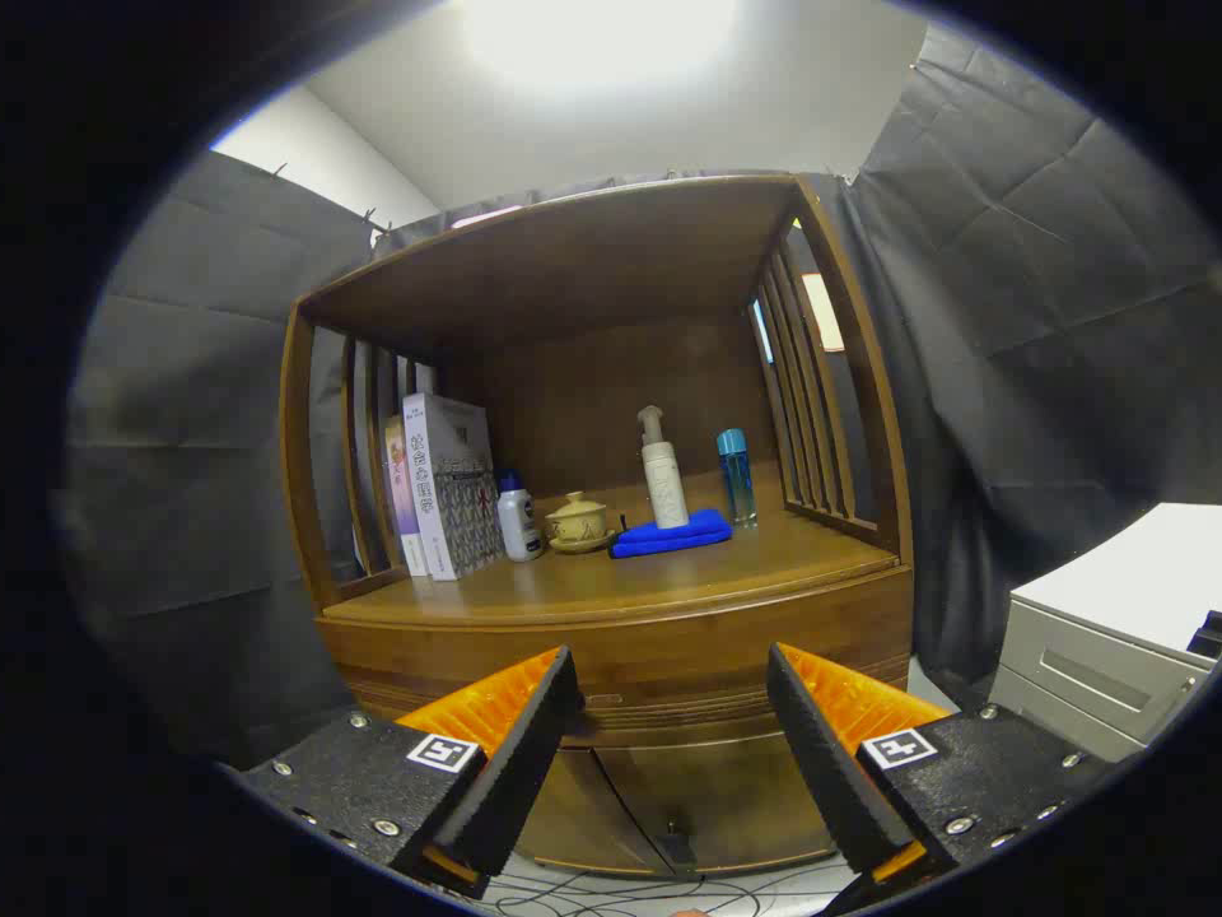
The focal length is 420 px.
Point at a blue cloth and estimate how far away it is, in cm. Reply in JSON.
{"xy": [648, 539], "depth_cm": 47.2}
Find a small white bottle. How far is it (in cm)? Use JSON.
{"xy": [665, 485], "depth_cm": 54.7}
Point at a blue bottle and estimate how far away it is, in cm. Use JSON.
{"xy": [733, 441], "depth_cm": 52.9}
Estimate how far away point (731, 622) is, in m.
0.269
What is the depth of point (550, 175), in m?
1.918
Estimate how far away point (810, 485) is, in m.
0.493
